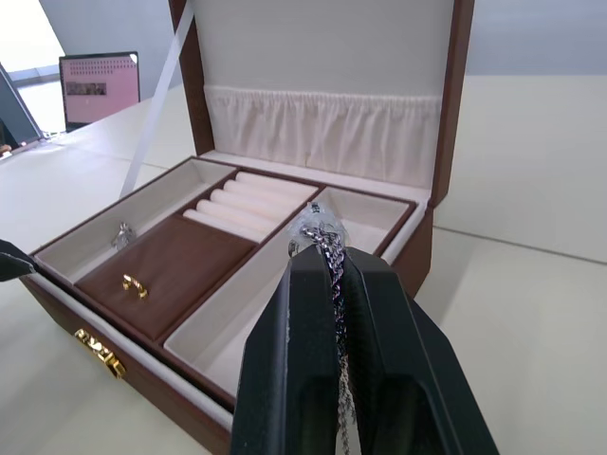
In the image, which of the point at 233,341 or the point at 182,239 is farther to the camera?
the point at 182,239

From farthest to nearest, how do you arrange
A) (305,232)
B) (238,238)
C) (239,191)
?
(239,191), (238,238), (305,232)

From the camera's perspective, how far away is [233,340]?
0.19 m

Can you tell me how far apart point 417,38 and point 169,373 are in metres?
0.22

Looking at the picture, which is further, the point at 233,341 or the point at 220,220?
the point at 220,220

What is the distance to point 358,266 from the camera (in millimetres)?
81

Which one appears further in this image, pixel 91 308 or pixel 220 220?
pixel 220 220

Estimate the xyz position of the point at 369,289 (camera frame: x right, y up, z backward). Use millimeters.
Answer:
(13, -12, -72)

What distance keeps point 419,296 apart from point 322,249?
0.549 feet

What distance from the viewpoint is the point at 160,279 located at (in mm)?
205

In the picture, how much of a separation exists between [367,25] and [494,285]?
0.610 feet

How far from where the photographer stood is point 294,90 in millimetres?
281

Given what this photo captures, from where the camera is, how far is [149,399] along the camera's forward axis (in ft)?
0.68

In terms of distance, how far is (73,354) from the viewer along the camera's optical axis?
250 millimetres

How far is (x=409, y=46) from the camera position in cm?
22.2

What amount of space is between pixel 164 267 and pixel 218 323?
5.0 centimetres

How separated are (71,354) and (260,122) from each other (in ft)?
0.72

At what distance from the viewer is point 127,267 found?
0.22 metres

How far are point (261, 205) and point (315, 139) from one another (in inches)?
2.81

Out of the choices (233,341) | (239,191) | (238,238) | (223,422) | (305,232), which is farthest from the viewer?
(239,191)

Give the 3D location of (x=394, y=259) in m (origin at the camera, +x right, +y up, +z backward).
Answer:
(0.049, -0.018, -0.198)

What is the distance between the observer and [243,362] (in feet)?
0.21

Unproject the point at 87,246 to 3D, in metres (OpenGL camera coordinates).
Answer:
(-0.158, -0.016, -0.272)
